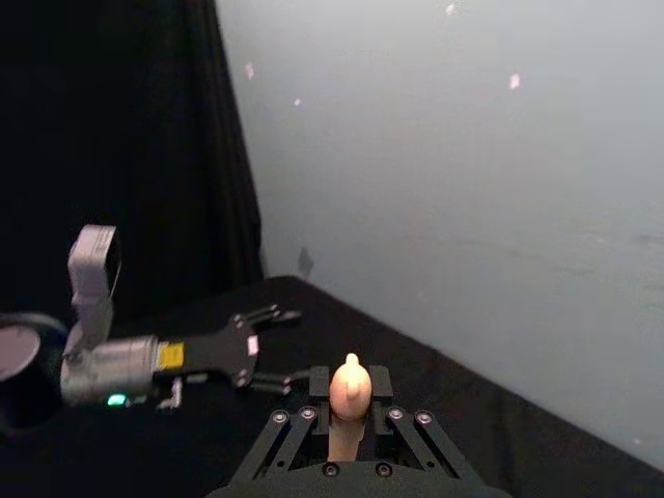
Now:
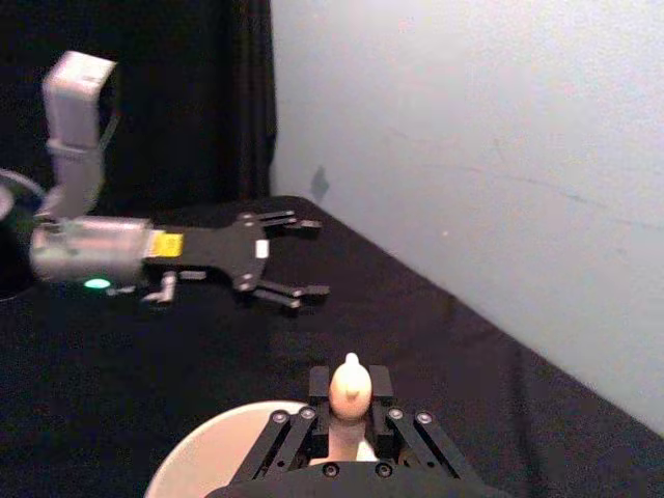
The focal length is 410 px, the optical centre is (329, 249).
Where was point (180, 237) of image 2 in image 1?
[182, 346]
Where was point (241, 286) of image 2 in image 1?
[238, 382]
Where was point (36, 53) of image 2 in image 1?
[41, 192]
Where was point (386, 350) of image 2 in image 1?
hidden
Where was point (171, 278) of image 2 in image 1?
[178, 384]
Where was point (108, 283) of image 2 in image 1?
[124, 397]
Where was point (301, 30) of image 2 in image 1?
[267, 133]
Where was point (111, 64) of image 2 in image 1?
[113, 232]
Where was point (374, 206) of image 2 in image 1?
[355, 278]
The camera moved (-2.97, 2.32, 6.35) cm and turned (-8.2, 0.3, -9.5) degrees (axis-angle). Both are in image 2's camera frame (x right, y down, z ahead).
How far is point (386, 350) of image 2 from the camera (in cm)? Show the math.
Same point in image 1: hidden, so can't triangulate
Estimated depth ≈ 43.9 cm
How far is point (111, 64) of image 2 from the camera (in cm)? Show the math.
Same point in image 1: (113, 232)
Lens distortion: small
With the camera's turn undone = (113, 232) rotated by (8.2, -0.3, 9.5) degrees = (116, 136)
Parallax in y = 136 - 64 = 72 px
Pixels from centre = 136 - 249 = -113 px
Depth = (focal length × move down - pixels from centre × move ahead) / parallax = (410 × 2.32 - (-113) × 6.35) / 72 = (951.2 - (-717.55)) / 72 = 1668.75 / 72 = 23.2 cm
